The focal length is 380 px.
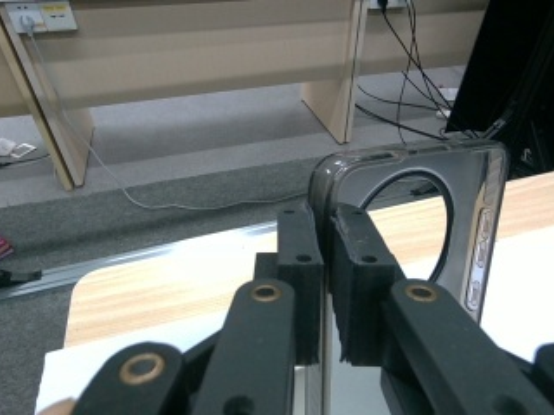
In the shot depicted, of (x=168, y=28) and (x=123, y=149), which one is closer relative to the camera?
(x=168, y=28)

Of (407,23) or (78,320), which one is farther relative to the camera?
(407,23)

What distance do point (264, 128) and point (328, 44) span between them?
588 millimetres

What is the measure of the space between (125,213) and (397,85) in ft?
5.645

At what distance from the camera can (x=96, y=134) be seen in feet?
6.302

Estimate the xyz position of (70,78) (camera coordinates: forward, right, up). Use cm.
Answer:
(131.8, -72.1, 45.1)

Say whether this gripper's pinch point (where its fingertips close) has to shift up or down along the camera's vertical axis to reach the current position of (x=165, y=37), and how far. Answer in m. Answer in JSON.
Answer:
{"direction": "up", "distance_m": 0.606}

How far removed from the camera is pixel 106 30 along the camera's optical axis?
4.111ft

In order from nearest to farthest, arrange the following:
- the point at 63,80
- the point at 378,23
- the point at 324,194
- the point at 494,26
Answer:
1. the point at 324,194
2. the point at 494,26
3. the point at 63,80
4. the point at 378,23

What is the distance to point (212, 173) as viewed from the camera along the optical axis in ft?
5.376

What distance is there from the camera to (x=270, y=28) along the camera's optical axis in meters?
1.394

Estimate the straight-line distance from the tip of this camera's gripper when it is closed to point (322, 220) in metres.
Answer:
0.003

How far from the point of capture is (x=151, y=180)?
62.96 inches

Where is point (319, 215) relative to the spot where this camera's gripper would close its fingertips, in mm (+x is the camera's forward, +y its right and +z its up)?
(4, -1, 4)

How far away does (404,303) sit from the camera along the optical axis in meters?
0.068

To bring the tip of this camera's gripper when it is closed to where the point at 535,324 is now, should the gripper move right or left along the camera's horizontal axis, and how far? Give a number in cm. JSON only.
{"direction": "right", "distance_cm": 19.1}

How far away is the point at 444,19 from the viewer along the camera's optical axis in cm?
150.8

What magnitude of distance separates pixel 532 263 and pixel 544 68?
1.161 m

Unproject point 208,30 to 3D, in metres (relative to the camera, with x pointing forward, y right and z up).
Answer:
(1.344, -0.244, 0.637)

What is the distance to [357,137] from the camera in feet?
5.966

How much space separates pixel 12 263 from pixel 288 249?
146.4cm

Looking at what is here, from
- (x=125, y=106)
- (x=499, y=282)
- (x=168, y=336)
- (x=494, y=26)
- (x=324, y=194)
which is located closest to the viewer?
(x=324, y=194)

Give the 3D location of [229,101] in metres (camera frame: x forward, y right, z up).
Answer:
(2.213, -0.278, 0.627)

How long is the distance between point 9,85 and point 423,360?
157.7 cm

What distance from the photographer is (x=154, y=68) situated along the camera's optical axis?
138.0cm

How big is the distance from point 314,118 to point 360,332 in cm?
201.5

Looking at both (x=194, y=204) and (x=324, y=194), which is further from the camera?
(x=194, y=204)
